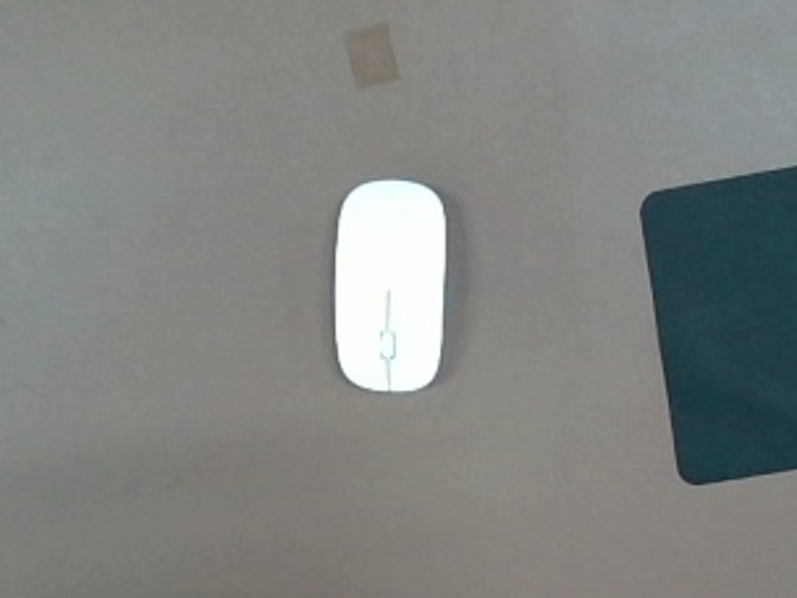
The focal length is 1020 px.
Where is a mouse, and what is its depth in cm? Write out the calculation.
Location: (386, 263)
Opposite edges: (390, 179), (390, 392)
Span in the image = 392 - 179 = 213 px
True span ≈ 11.3 cm
Depth = focal length × true span / span in the image = 1020 × 11.3 / 213 = 54.1 cm
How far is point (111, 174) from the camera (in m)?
0.549
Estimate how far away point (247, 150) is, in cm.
54.4
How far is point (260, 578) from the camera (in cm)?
58.8
